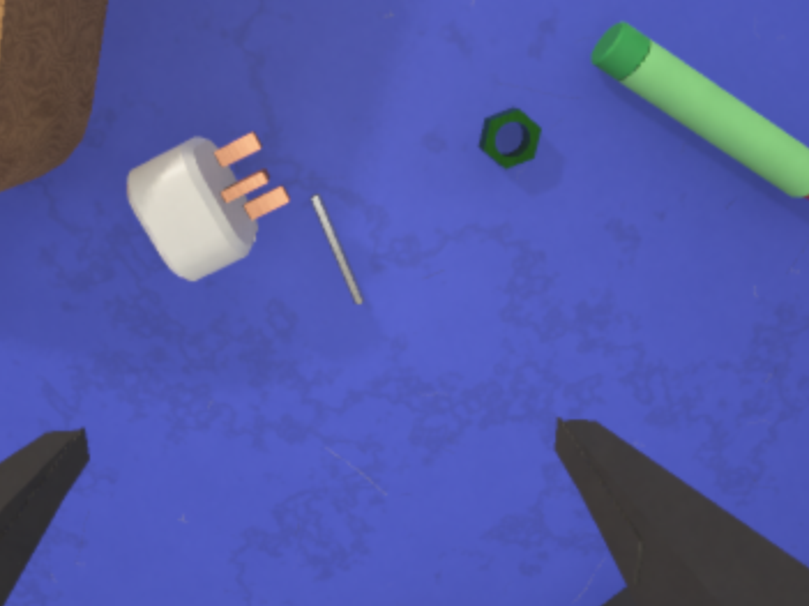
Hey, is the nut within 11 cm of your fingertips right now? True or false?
False
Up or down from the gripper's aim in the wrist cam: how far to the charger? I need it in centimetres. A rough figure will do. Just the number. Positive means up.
+3
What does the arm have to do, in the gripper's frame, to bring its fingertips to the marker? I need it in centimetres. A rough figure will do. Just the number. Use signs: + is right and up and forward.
+14, +6, +11
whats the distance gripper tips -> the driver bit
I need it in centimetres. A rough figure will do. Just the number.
13
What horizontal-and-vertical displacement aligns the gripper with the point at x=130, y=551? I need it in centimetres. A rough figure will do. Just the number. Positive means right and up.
-10, -15
